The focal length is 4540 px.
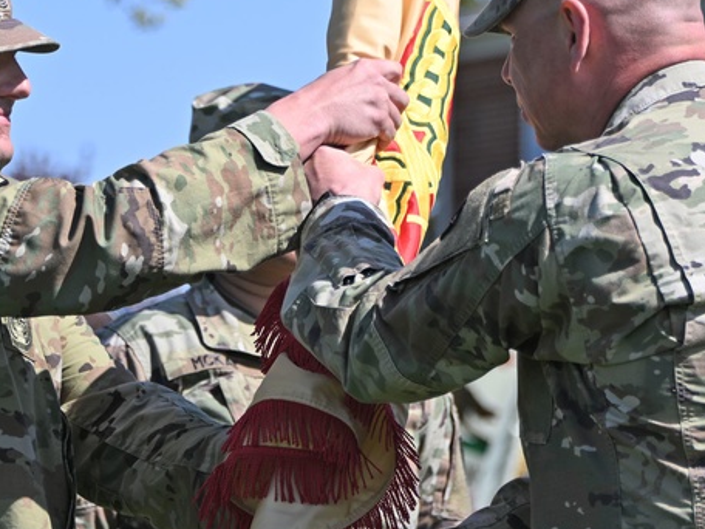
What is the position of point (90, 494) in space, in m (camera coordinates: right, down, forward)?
(-0.56, 0.49, 9.71)

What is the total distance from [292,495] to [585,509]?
1485 millimetres

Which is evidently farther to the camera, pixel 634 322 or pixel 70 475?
pixel 70 475

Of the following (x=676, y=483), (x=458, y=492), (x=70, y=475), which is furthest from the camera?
(x=458, y=492)

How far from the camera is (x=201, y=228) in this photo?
27.9ft

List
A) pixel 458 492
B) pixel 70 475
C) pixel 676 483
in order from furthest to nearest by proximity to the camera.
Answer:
pixel 458 492
pixel 70 475
pixel 676 483

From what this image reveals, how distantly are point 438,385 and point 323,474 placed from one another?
1018 mm

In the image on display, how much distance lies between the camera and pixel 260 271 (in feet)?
37.9

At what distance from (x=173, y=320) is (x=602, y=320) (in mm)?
4164

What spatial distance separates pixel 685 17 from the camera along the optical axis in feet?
26.4

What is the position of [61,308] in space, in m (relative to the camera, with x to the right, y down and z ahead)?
(-0.53, 0.08, 8.32)

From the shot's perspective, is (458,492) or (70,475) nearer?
(70,475)

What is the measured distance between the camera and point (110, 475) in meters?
9.57

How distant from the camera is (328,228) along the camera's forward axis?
859 centimetres

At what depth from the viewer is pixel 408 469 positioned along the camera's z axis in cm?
913

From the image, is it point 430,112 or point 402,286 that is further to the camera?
point 430,112

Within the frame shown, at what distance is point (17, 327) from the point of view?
914 centimetres

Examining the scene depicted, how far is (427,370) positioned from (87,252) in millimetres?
840

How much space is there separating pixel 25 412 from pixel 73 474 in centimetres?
45

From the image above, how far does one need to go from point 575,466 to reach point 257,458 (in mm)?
1517

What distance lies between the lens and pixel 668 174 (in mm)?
7487

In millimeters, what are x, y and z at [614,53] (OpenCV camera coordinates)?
(461, -371, 7981)

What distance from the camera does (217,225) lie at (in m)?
8.58
